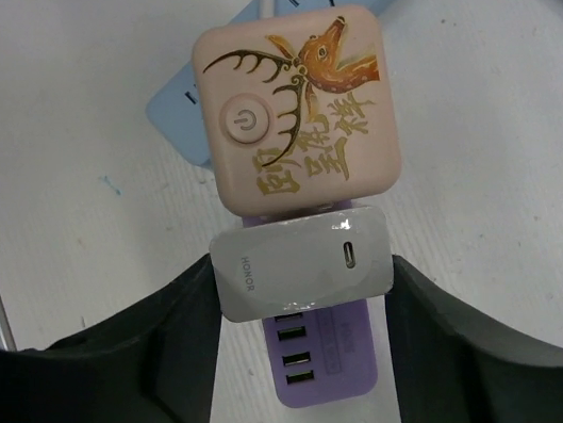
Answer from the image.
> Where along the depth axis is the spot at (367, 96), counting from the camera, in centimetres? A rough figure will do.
12 centimetres
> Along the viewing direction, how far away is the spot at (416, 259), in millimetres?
222 millimetres
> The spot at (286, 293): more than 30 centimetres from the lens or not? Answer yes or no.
no
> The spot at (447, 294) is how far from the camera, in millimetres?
99 millimetres
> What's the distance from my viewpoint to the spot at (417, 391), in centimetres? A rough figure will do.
7 centimetres
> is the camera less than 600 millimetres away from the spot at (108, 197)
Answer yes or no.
yes
